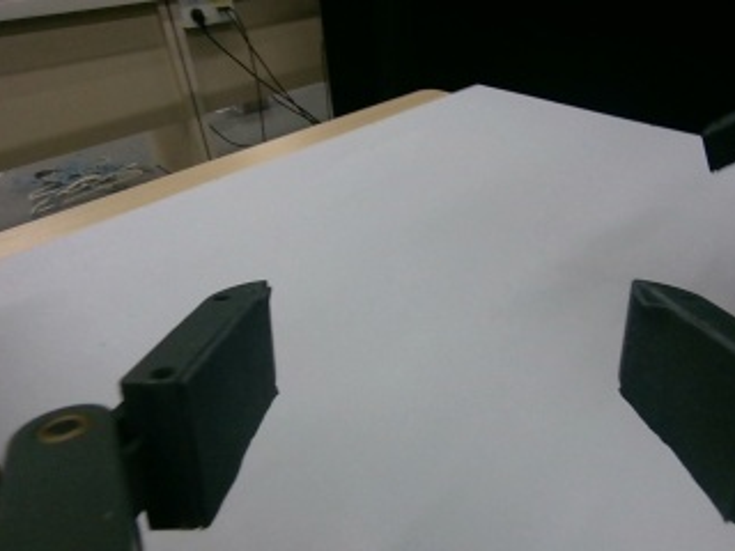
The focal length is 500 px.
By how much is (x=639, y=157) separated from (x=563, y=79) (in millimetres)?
660

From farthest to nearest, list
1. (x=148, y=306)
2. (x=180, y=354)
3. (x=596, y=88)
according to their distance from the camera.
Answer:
(x=596, y=88) > (x=148, y=306) > (x=180, y=354)

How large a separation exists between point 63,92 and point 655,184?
1.520 meters

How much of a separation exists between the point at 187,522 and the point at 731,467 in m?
0.079

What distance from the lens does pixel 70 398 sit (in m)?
0.280

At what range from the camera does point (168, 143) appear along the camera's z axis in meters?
1.867

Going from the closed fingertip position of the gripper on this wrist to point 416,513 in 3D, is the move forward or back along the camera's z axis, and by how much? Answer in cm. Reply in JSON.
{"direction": "forward", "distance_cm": 9.8}

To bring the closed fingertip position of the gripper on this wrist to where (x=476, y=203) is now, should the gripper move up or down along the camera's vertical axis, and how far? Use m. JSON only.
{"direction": "up", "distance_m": 0.070}

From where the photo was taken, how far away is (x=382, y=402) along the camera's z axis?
0.259m

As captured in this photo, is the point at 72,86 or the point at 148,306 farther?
the point at 72,86

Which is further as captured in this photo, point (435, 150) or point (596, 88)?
point (596, 88)

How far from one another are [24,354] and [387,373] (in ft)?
0.712

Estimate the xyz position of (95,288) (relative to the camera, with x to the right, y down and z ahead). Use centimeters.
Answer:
(-18.8, 0.9, 36.1)

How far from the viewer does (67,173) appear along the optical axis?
2091mm

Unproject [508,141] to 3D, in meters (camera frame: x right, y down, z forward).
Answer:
(0.153, -0.145, 0.526)

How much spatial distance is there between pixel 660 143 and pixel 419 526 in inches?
18.57

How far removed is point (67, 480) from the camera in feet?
0.183

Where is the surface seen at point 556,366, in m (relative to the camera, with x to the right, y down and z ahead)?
(0.106, 0.050, 0.269)

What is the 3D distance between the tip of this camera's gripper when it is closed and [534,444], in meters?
0.152

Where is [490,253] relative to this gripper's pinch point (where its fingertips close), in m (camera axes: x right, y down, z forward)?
(0.072, -0.024, 0.248)

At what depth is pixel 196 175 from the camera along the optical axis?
0.547 m

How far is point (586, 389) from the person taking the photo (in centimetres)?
25.4

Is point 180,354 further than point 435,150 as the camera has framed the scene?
No

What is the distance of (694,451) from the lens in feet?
0.250

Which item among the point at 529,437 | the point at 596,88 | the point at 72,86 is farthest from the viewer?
the point at 72,86

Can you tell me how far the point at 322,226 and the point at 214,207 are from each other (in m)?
0.107

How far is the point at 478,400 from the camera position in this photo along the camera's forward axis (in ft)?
0.836
